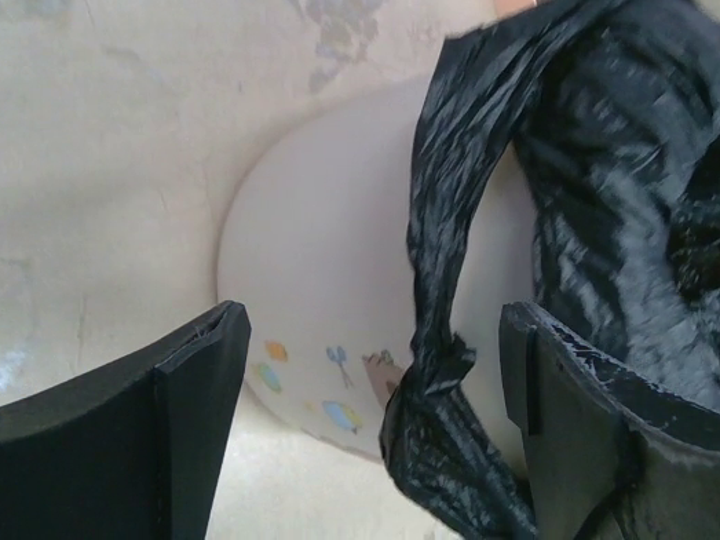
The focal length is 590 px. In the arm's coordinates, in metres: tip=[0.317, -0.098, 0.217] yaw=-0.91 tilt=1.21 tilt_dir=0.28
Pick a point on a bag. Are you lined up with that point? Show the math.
Bag: at (624, 88)
Where the gripper would land if it went straight down: (102, 330)
Error right in the picture ≈ 0.050 m
Error up in the picture ≈ 0.063 m
Picture right, in the arm's axes = (cos(yaw), sin(yaw)) = (cos(-0.91), sin(-0.91)) = (0.614, -0.790)
Picture up, in the arm's axes = (-sin(yaw), cos(yaw)) = (0.790, 0.614)
Move = error right × picture right + error up × picture up = 0.050 × (0.614, -0.790) + 0.063 × (0.790, 0.614) = (0.080, -0.001) m
Target = tip + move = (0.317, -0.098) + (0.080, -0.001) = (0.397, -0.099) m
Distance to move = √(0.080² + (-0.001)²) = 0.080 m
Lined up (within 0.02 m)? 0.080 ≥ 0.02, so no
